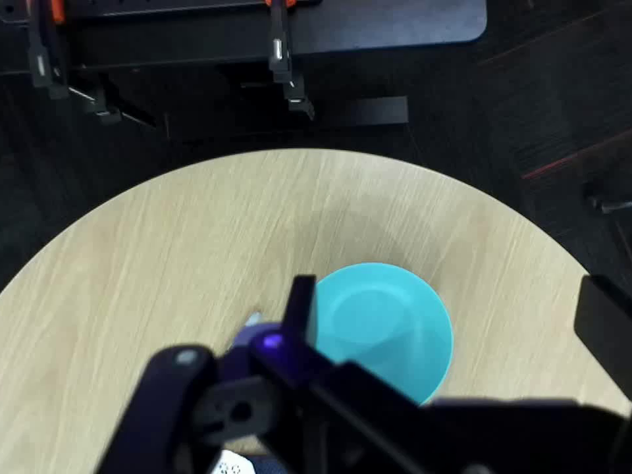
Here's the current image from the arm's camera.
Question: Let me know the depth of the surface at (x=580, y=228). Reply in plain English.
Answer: The surface at (x=580, y=228) has a depth from the camera of 138.4 cm.

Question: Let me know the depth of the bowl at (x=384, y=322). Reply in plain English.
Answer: The bowl at (x=384, y=322) has a depth from the camera of 57.7 cm.

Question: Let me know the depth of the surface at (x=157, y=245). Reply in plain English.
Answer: The surface at (x=157, y=245) has a depth from the camera of 58.0 cm.

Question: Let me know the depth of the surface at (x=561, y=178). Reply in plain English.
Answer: The surface at (x=561, y=178) has a depth from the camera of 137.8 cm.

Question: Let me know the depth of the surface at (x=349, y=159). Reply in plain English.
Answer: The surface at (x=349, y=159) has a depth from the camera of 56.9 cm.

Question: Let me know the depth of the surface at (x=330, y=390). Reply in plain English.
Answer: The surface at (x=330, y=390) has a depth from the camera of 9.1 cm.

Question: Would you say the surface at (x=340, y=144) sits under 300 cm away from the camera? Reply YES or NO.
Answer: YES

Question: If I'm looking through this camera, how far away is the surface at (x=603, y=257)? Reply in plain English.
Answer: Seen from the camera, the surface at (x=603, y=257) lies at a depth of 138.4 cm.

